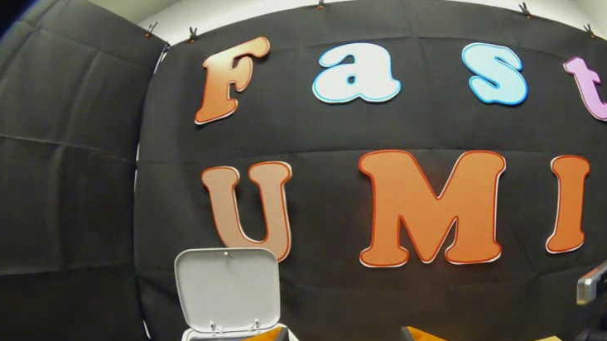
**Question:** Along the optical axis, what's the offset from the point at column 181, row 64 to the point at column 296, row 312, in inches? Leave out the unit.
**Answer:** -11.7

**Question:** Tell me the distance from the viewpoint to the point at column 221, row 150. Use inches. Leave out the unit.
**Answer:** 33.7

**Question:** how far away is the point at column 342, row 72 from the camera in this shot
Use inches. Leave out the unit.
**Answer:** 30.2

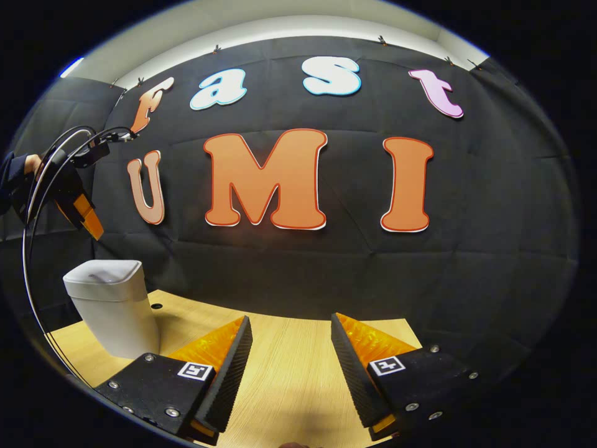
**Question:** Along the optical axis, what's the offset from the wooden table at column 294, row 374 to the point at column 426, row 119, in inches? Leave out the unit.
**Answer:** 3.8

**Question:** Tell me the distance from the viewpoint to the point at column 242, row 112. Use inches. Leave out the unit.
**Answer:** 19.2

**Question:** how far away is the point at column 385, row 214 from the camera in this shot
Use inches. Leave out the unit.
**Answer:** 18.1

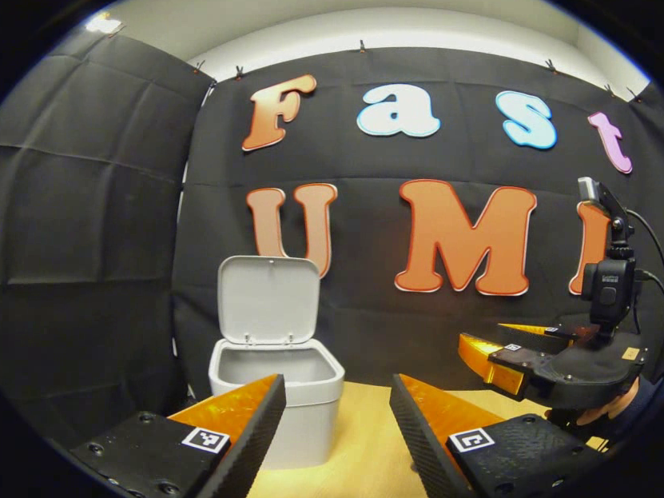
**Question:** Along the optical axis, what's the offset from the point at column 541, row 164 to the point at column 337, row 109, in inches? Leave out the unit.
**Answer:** 10.1

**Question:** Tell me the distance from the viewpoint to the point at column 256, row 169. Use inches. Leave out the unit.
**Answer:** 33.7

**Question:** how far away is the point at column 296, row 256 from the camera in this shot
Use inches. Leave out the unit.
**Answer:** 31.4

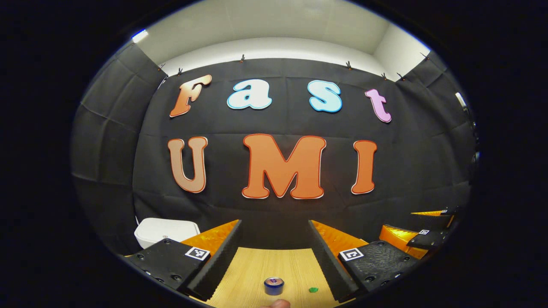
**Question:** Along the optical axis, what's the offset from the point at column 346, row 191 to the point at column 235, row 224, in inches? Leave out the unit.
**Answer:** -17.6

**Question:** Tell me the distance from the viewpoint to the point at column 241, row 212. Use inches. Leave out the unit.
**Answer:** 24.3

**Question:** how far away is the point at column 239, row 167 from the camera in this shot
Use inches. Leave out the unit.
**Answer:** 24.3

